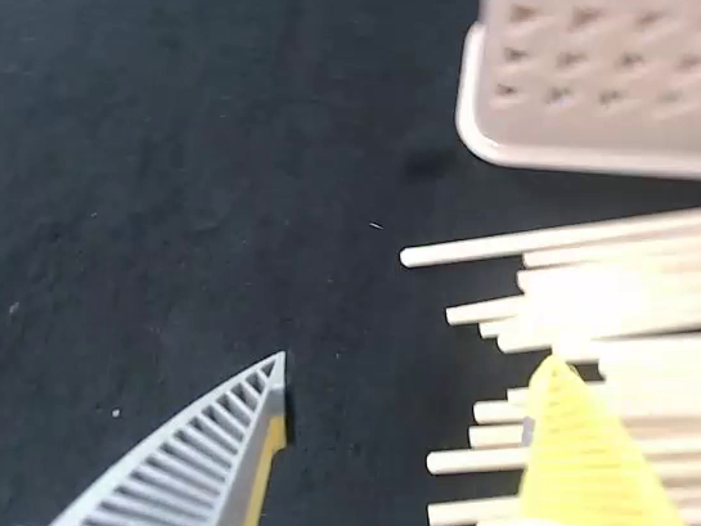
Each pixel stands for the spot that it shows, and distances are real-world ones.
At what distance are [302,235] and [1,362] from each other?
0.115 m

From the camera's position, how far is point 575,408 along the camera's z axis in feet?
0.369

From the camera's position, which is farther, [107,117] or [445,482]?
[107,117]

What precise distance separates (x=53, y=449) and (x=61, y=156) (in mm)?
116

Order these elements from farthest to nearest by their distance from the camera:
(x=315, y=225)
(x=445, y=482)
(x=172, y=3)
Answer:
(x=172, y=3) → (x=315, y=225) → (x=445, y=482)

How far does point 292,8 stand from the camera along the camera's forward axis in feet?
0.828

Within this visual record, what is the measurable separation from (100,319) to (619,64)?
184 millimetres

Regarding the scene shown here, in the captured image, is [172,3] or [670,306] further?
[172,3]

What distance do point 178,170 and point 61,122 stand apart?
60 millimetres

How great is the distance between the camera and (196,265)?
0.682 feet

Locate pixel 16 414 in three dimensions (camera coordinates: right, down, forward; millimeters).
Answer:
(-113, 51, 193)

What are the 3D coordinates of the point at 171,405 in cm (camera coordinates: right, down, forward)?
(-5.9, 4.7, 18.9)

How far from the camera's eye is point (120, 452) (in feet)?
0.607

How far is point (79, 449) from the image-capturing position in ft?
0.613

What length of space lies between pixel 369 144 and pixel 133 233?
9.5cm

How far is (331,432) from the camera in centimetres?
18.1

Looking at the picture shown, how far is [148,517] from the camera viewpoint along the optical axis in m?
0.081

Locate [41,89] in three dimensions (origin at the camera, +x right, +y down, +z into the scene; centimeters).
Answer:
(-13.4, -7.5, 24.8)

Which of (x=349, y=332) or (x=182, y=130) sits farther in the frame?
(x=182, y=130)

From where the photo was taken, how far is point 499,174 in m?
0.210

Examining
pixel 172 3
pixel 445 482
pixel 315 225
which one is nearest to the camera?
pixel 445 482

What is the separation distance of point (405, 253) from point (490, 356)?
43 mm

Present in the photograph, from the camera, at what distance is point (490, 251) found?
7.75 inches
